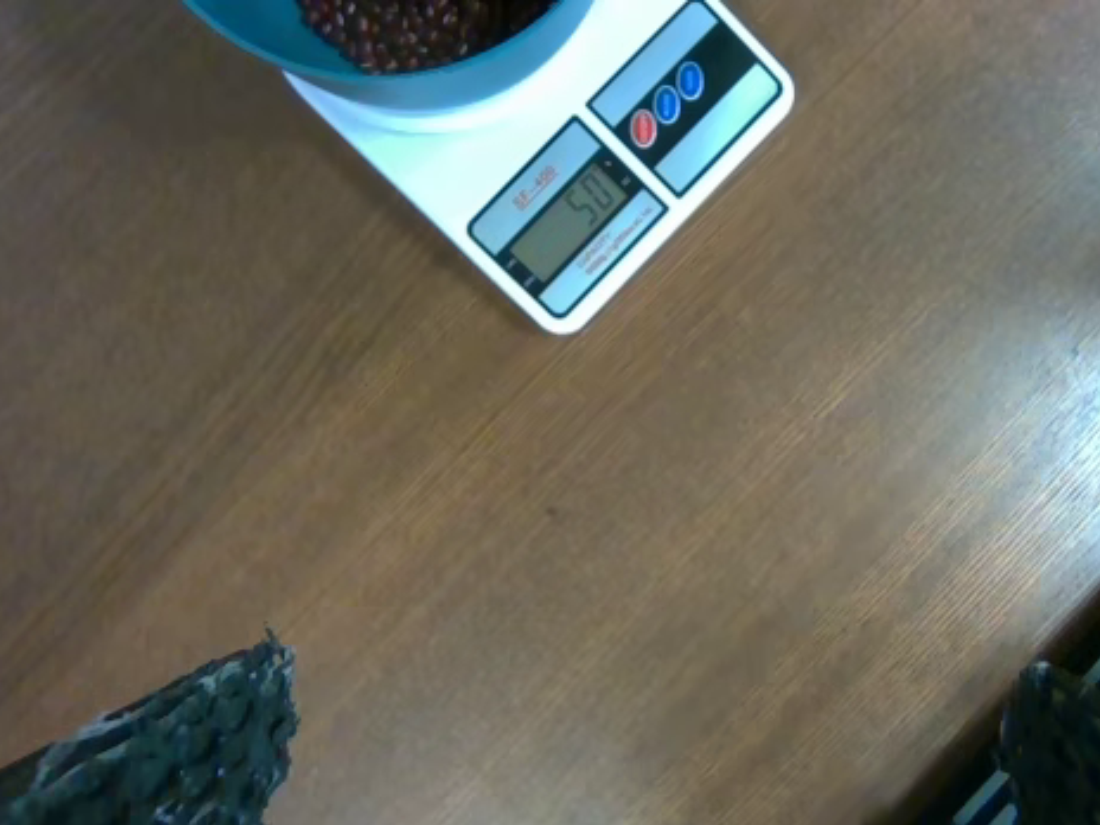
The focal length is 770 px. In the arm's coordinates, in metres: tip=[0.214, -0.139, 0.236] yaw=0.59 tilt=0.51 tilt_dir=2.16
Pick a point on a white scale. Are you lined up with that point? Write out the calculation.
White scale: at (558, 188)
Where the gripper would land: (660, 533)
Gap right in the image ~ -0.045 m
Gap up in the image ~ 0.147 m
Image right, in the arm's axes = (cos(yaw), sin(yaw)) = (cos(0.59), sin(0.59)) = (0.831, 0.556)
Image up, in the arm's axes = (-sin(yaw), cos(yaw)) = (-0.556, 0.831)
Move = gap right * image right + gap up * image up = -0.045 * (0.831, 0.556) + 0.147 * (-0.556, 0.831) = (-0.119, 0.097) m
Target = tip + move = (0.214, -0.139) + (-0.119, 0.097) = (0.095, -0.042) m
Length of the move = sqrt((-0.119)**2 + 0.097**2) = 0.154 m
Lined up (within 0.02 m)? 0.154 >= 0.02, so no
